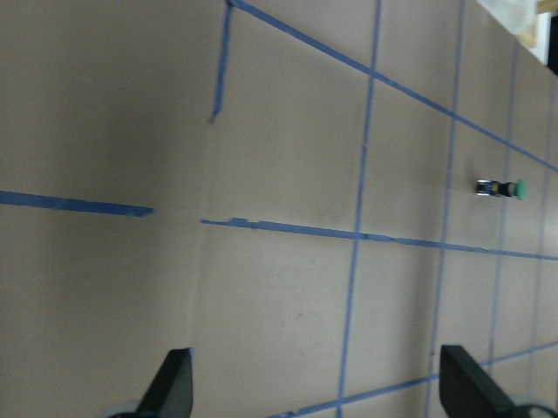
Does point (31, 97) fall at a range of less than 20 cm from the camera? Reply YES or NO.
NO
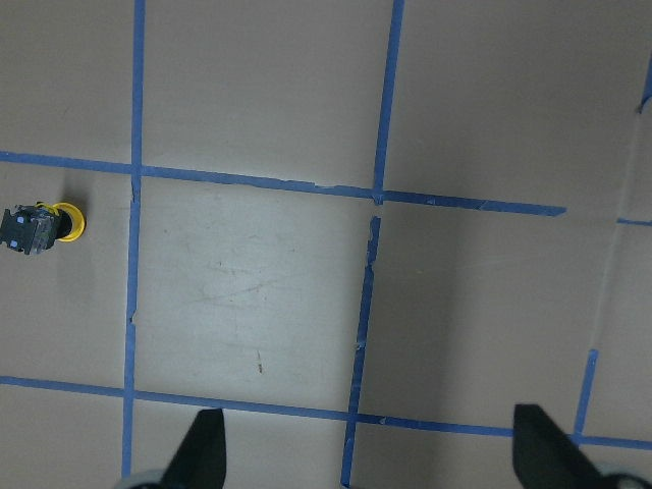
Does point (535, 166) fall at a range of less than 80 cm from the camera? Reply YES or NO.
YES
